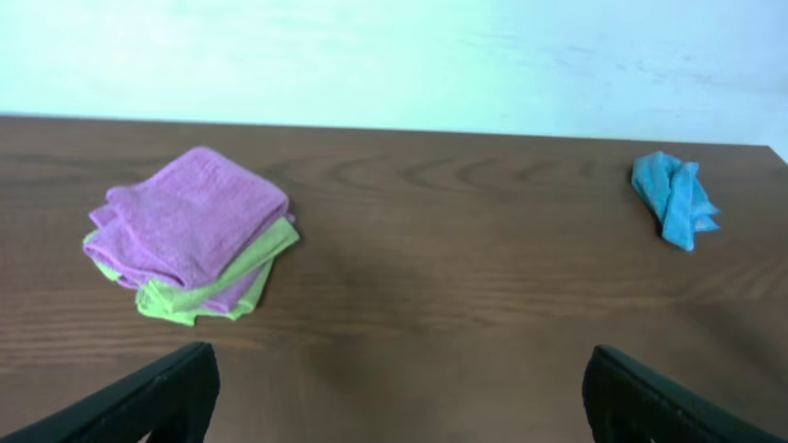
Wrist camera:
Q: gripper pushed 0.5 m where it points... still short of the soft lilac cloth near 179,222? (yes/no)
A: no
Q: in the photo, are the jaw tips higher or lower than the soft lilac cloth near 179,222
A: lower
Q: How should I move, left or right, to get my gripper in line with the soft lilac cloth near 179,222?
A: left
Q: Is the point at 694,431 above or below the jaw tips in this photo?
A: below
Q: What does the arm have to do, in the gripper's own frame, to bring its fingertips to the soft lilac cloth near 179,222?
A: 0.209 m left; 0.096 m down; 0.272 m forward
